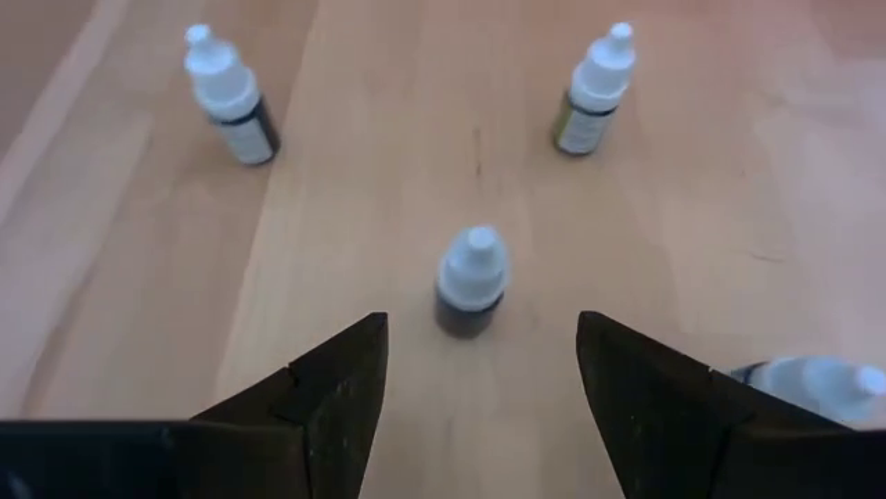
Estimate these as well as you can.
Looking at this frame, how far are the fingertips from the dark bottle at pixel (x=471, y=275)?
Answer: 15 millimeters.
